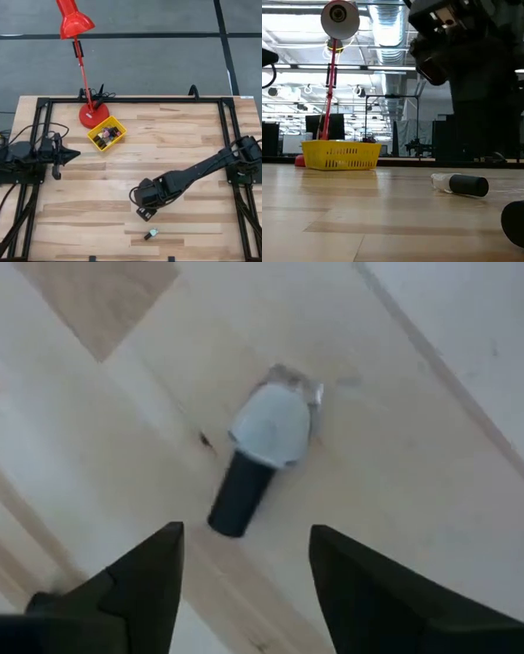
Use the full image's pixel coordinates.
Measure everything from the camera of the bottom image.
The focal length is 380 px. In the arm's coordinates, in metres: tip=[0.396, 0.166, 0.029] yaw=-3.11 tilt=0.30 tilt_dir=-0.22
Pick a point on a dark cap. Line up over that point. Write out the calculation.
Dark cap: at (241, 495)
Going straight down, the gripper lands at: (263, 505)
Gap right in the picture ~ -0.007 m
Gap up in the picture ~ 0.003 m
Picture right, in the arm's axes = (cos(yaw), sin(yaw)) = (cos(-3.11), sin(-3.11)) = (-1.000, -0.032)
Picture up, in the arm's axes = (-sin(yaw), cos(yaw)) = (0.032, -1.000)
Move = gap right * picture right + gap up * picture up = -0.007 * (-1.000, -0.032) + 0.003 * (0.032, -1.000) = (0.007, -0.003) m
New position = tip + move = (0.396, 0.166) + (0.007, -0.003) = (0.403, 0.163) m
Distance to move = sqrt(0.007**2 + (-0.003)**2) = 0.008 m
Already lined up (within 0.02 m)? 0.008 < 0.02, so yes
